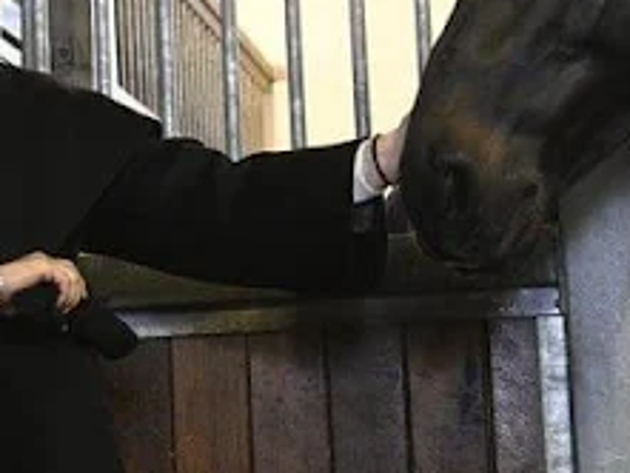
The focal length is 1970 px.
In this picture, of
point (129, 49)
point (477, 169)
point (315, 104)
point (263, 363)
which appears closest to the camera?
point (477, 169)

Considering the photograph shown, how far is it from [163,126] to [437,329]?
382 mm

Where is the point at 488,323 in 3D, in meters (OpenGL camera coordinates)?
(0.19, -0.09, -2.12)

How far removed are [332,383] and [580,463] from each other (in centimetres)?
28

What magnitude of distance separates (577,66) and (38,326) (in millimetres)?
575

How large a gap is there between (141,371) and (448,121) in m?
0.54

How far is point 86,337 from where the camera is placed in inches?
73.3

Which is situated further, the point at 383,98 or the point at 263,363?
the point at 383,98

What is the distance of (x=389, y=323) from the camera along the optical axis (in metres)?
2.13

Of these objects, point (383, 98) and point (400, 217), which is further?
point (383, 98)

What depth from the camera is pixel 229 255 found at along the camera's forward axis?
2.01 metres

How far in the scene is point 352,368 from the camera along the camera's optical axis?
214 centimetres

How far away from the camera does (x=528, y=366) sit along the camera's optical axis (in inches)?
82.7

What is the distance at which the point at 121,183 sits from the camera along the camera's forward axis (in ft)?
6.72

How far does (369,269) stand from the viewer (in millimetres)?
1985

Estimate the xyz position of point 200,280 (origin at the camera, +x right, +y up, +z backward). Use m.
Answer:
(-0.12, -0.05, -2.10)

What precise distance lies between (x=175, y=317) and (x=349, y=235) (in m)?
0.30

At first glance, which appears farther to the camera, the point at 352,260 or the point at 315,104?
the point at 315,104

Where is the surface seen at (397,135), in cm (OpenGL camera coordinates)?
(8, 10, -194)

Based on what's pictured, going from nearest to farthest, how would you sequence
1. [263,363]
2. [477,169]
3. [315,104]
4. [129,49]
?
[477,169] → [263,363] → [129,49] → [315,104]

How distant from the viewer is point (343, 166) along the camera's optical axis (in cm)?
196

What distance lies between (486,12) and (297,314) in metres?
0.45

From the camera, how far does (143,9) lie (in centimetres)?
386
